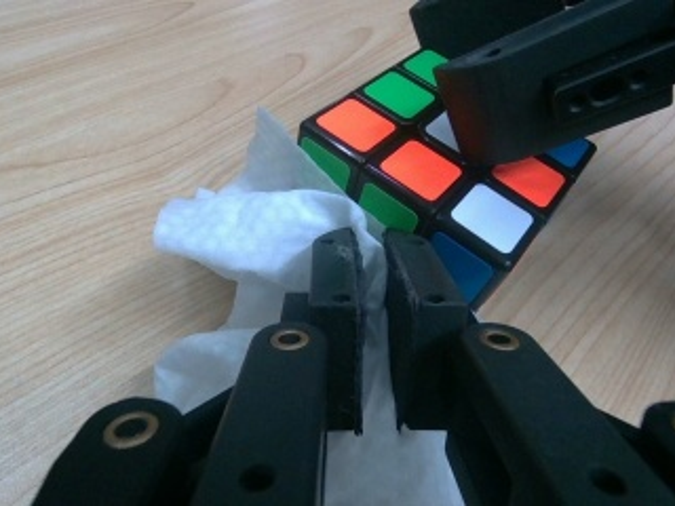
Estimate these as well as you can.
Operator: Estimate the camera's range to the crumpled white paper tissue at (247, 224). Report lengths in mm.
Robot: 95 millimeters
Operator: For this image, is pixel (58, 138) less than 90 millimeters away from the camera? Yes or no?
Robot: no
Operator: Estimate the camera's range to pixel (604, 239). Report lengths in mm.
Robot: 184 millimeters
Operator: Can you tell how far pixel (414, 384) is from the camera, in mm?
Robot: 76 millimeters
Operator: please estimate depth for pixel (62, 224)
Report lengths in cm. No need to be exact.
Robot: 14 centimeters
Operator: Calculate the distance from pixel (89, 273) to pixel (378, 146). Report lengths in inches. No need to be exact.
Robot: 4 inches
